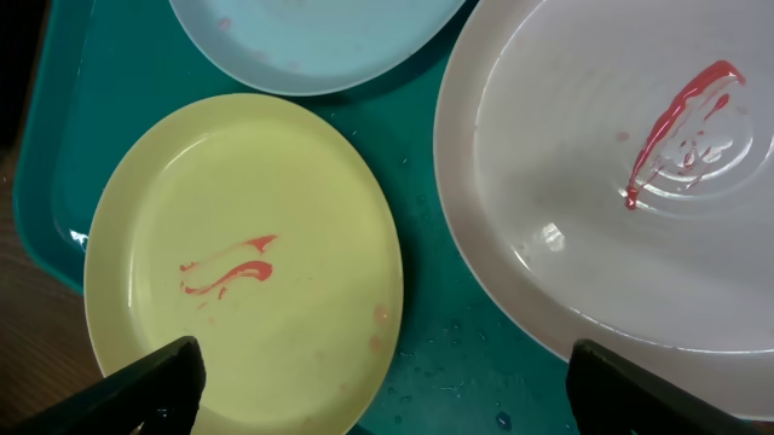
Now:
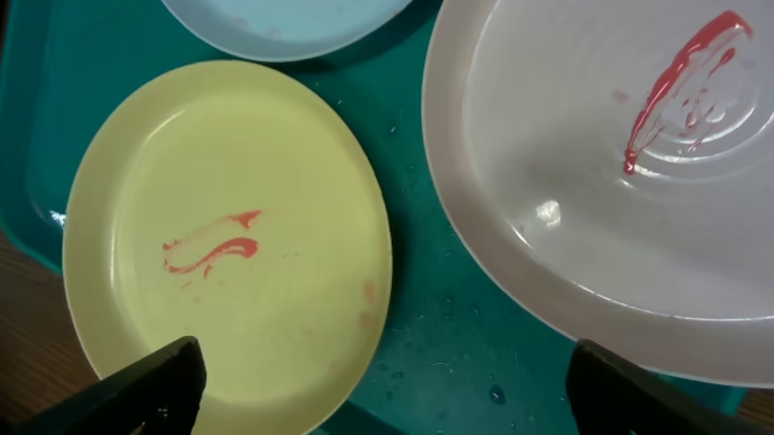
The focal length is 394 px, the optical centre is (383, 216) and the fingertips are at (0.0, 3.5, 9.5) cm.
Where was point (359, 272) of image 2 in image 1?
[370, 296]
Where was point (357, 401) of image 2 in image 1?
[366, 425]
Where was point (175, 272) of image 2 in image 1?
[191, 293]
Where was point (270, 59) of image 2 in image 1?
[289, 93]
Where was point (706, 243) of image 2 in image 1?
[706, 276]
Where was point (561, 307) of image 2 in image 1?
[565, 334]
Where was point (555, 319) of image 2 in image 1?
[557, 345]
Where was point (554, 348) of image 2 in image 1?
[557, 374]
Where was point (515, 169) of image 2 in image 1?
[521, 195]
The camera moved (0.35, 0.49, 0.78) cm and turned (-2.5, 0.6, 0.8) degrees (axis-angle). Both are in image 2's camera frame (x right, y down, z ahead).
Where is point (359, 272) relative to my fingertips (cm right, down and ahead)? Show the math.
In image 1: (370, 296)
Lens distortion: small
Corrected for the turn = (370, 296) rotated by (2.5, -0.6, -0.8) degrees = (367, 278)
Disparity in x = 367 - 359 = 8 px, too small to triangulate
Depth ~ 18.3 cm
Right of the camera = (x - centre x) * depth / focal length = (359 - 383) * 18.3 / 394 = -1.1 cm
Down from the camera = (y - centre y) * depth / focal length = (272 - 216) * 18.3 / 394 = 2.6 cm
Offset = (right, down, depth) - fingertips = (-1.1, 2.6, 18.3) - (0.0, 3.5, 9.5) = (-1.1, -0.9, 8.8) cm
Would the fingertips close on that exact spot? no
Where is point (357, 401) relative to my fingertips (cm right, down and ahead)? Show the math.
In image 1: (366, 425)
Lens distortion: small
Corrected for the turn = (366, 425) rotated by (2.5, -0.6, -0.8) degrees = (365, 404)
Disparity in x = 365 - 357 = 8 px, too small to triangulate
Depth ~ 19.8 cm
Right of the camera = (x - centre x) * depth / focal length = (357 - 383) * 19.8 / 394 = -1.3 cm
Down from the camera = (y - centre y) * depth / focal length = (401 - 216) * 19.8 / 394 = 9.3 cm
Offset = (right, down, depth) - fingertips = (-1.3, 9.3, 19.8) - (0.0, 3.5, 9.5) = (-1.3, 5.8, 10.3) cm
Would the fingertips close on that exact spot? no
